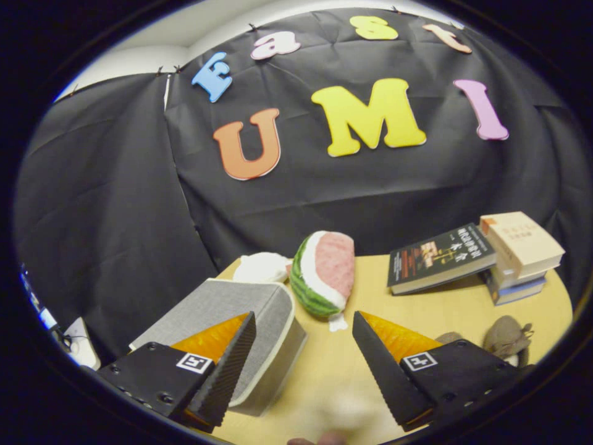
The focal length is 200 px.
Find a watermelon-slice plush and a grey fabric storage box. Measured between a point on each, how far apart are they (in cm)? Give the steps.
Watermelon-slice plush: at (322, 269), depth ≈ 42.1 cm
Grey fabric storage box: at (272, 360), depth ≈ 24.1 cm
Difference across the image ≈ 16.2 cm
Depth difference = 42.1 - 24.1 = 18.0 cm
Straight-line distance = √(difference across the image² + depth difference²) = √(16.2² + 18.0²) = 24.2 cm
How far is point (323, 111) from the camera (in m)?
0.61
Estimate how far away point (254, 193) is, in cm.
80.6
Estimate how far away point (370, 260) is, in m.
0.61
